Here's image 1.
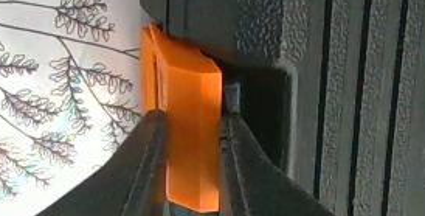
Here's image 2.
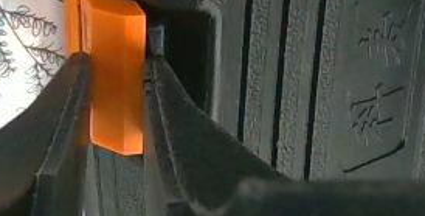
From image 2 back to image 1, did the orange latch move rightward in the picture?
yes

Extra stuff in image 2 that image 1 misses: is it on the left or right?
right

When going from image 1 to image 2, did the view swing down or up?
down

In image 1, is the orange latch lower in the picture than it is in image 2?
yes

